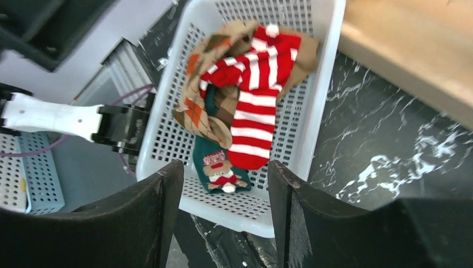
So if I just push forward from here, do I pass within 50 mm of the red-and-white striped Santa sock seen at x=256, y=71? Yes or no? No.
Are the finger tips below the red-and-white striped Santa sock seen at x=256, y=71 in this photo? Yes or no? Yes.
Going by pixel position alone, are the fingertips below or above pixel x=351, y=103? Below.
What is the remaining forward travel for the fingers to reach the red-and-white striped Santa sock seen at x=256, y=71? 23.6 cm.
